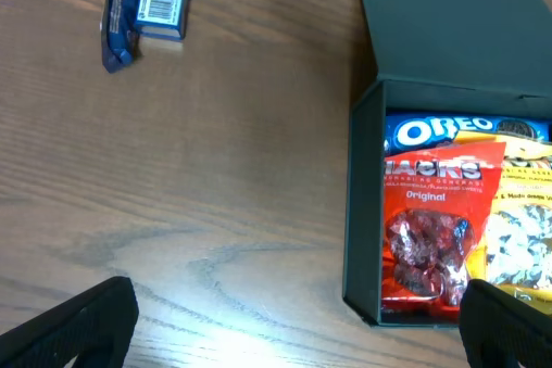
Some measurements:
Q1. What's the straight-line gap from fingertip to the blue Oreo packet near (418,130)? Measure in cm.
A1. 24.3 centimetres

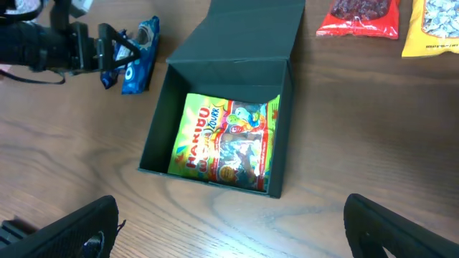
Q2. What's the straight-line gap from fingertip to the box near (230,64)? Measure in cm.
A2. 28.5 centimetres

